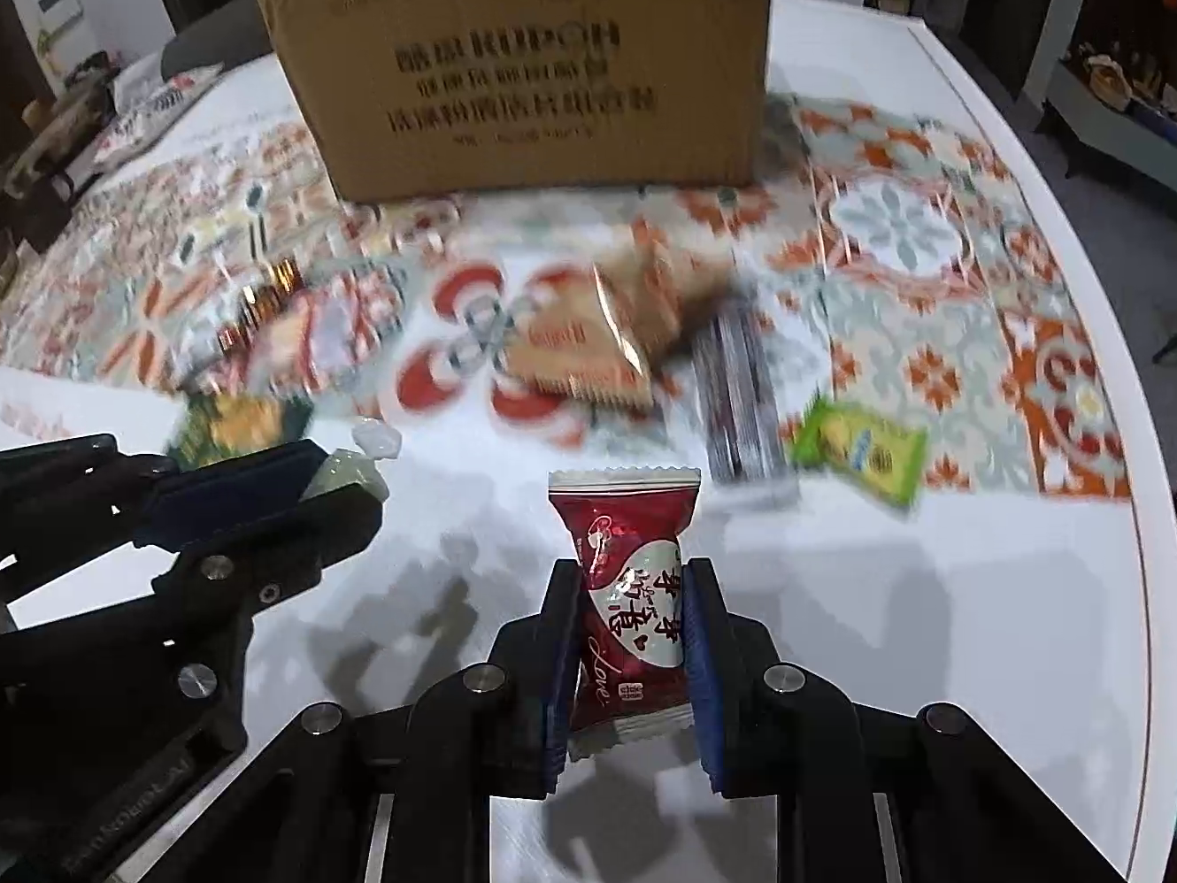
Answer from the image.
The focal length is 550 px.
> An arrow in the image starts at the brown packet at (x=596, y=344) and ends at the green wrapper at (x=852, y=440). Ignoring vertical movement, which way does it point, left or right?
right
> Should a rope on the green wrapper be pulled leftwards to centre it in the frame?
yes
